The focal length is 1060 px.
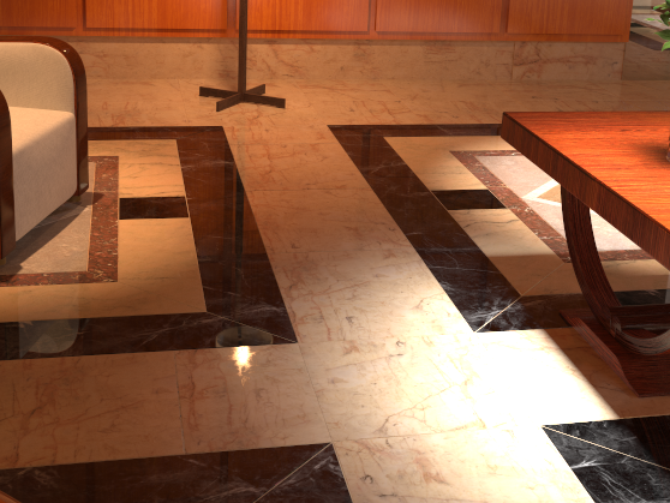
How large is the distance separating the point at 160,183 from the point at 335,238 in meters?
0.87

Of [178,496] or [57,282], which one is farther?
[57,282]

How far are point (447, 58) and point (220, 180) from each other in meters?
2.41

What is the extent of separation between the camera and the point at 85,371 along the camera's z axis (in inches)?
108

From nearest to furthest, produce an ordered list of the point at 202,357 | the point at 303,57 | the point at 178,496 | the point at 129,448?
the point at 178,496 → the point at 129,448 → the point at 202,357 → the point at 303,57

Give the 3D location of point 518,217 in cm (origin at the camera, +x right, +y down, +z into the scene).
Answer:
(68, -12, 396)

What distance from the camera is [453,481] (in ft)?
7.68

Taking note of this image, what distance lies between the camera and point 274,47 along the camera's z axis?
5.98 metres

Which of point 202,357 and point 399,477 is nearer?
point 399,477

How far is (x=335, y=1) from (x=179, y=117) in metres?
1.30

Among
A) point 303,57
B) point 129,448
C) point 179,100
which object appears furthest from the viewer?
point 303,57

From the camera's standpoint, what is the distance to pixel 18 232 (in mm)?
3390

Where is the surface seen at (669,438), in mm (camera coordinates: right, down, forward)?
(786, 438, 2529)

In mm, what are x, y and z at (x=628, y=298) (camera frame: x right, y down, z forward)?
(908, 145, 3290)

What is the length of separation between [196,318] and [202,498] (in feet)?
2.82

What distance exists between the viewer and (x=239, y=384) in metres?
2.71

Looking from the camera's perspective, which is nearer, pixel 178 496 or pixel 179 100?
pixel 178 496

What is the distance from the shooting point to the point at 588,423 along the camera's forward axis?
259cm

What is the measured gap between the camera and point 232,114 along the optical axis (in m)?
5.24

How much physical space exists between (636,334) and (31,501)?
1.55 metres

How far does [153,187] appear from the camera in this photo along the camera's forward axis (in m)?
4.12

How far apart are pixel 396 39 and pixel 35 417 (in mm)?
4009

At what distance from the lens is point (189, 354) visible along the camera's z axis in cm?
285
